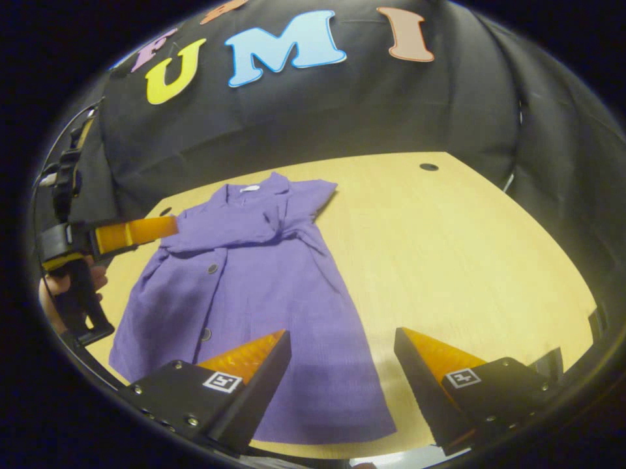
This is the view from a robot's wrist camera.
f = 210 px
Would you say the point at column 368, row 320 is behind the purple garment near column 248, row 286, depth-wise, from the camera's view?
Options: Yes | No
No
